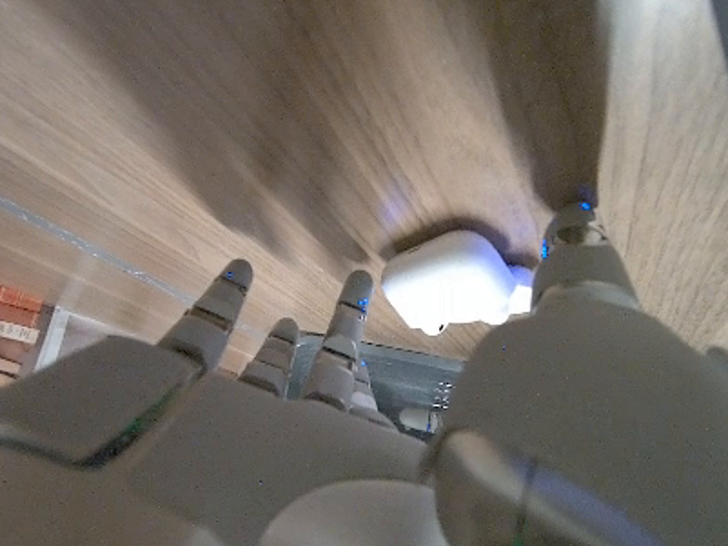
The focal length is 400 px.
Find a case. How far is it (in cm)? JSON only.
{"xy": [456, 278], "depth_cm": 15.9}
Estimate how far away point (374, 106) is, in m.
0.114
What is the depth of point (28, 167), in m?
0.187
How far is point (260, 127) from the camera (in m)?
0.131
